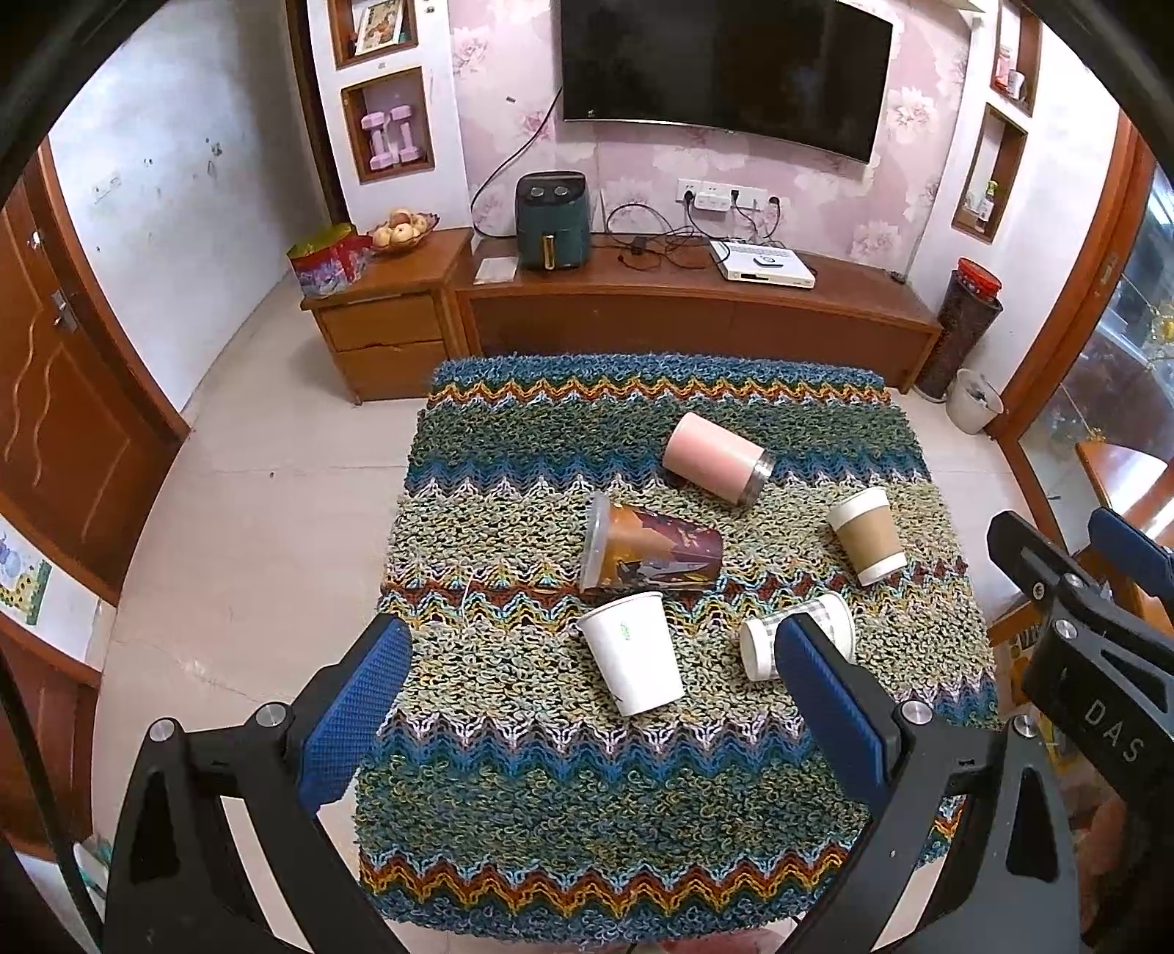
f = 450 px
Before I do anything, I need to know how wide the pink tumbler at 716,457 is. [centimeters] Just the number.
6.4
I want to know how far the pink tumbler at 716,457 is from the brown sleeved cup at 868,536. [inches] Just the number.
6.7
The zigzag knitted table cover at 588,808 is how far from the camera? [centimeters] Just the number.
29.7
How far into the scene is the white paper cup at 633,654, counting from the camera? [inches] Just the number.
12.4
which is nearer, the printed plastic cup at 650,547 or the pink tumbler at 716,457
printed plastic cup
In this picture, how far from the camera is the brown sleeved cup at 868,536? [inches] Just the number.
14.6
